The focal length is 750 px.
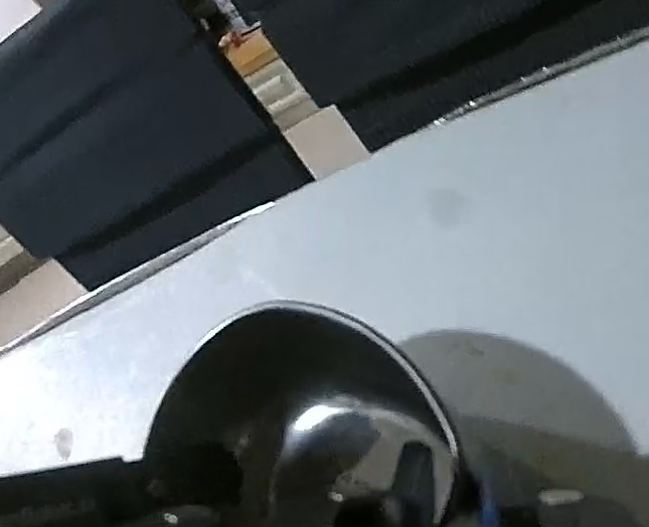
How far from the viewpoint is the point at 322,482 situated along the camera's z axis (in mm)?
202

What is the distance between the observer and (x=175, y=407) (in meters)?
0.21

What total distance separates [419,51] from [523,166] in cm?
41.9

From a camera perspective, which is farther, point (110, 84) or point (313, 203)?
point (110, 84)

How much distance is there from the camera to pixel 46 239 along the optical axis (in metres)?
0.88

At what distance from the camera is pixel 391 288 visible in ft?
0.91

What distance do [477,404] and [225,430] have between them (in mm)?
77

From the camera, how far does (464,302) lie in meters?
0.25

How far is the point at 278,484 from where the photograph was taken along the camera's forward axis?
8.19 inches

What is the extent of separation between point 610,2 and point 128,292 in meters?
0.51

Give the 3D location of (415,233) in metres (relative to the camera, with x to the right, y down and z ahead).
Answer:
(0.035, -0.012, 0.290)

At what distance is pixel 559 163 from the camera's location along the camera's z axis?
26.8cm

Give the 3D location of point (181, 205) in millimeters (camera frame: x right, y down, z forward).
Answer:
(-164, -66, 838)

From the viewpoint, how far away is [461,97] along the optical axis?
70.9 centimetres

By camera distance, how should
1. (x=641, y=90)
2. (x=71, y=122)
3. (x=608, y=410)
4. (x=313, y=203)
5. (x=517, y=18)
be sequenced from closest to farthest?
(x=608, y=410) < (x=641, y=90) < (x=313, y=203) < (x=517, y=18) < (x=71, y=122)

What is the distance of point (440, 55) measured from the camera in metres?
0.68

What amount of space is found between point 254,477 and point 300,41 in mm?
526

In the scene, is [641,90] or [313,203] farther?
[313,203]

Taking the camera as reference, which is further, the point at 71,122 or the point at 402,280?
the point at 71,122

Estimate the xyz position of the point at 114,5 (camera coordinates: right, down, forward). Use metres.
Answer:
(-0.204, -0.239, 0.654)

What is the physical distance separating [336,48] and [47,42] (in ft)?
0.95

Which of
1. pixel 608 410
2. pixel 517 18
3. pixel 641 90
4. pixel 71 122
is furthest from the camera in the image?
pixel 71 122

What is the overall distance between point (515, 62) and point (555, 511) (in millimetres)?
649
